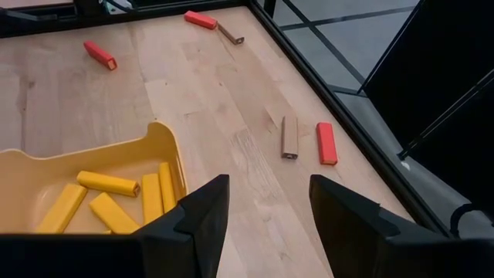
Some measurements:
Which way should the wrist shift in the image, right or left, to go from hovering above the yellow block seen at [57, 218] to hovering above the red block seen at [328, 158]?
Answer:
Right.
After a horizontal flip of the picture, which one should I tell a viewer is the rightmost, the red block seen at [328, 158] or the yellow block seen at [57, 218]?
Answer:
The yellow block.
